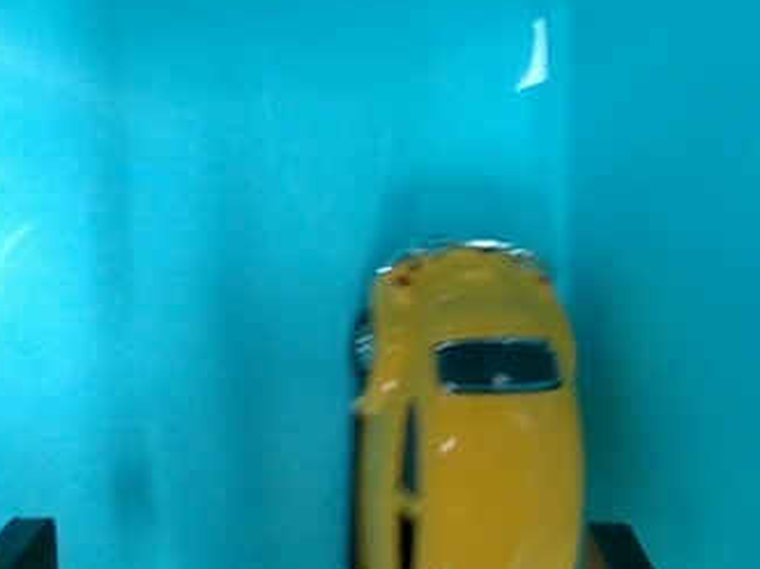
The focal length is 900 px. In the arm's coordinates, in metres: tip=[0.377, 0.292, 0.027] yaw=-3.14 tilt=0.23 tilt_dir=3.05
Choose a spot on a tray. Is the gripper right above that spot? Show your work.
Tray: pixel (742, 100)
Going straight down, the gripper lands at: (296, 461)
Gap right in the image ≈ 0.068 m
Gap up in the image ≈ 0.079 m
Image right, in the arm's axes = (cos(yaw), sin(yaw)) = (cos(-3.14), sin(-3.14)) = (-1.000, -0.002)
Image up, in the arm's axes = (-sin(yaw), cos(yaw)) = (0.002, -1.000)
Move = gap right · image right + gap up · image up = 0.068 · (-1.000, -0.002) + 0.079 · (0.002, -1.000) = (-0.068, -0.079) m
Goal = tip + move = (0.377, 0.292) + (-0.068, -0.079) = (0.309, 0.213) m
Distance to move = √((-0.068)² + (-0.079)²) = 0.104 m
Lined up (within 0.02 m)? 0.104 ≥ 0.02, so no
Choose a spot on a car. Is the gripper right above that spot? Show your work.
Car: pixel (470, 528)
Going straight down, the gripper lands at: (296, 461)
Gap right in the image ≈ 0.029 m
Gap up in the image ≈ -0.002 m
Image right, in the arm's axes = (cos(yaw), sin(yaw)) = (cos(-3.14), sin(-3.14)) = (-1.000, -0.002)
Image up, in the arm's axes = (-sin(yaw), cos(yaw)) = (0.002, -1.000)
Move = gap right · image right + gap up · image up = 0.029 · (-1.000, -0.002) + (-0.002) · (0.002, -1.000) = (-0.029, 0.002) m
Goal = tip + move = (0.377, 0.292) + (-0.029, 0.002) = (0.348, 0.294) m
Distance to move = √((-0.029)² + 0.002²) = 0.029 m
Lined up (within 0.02 m)? 0.029 ≥ 0.02, so no
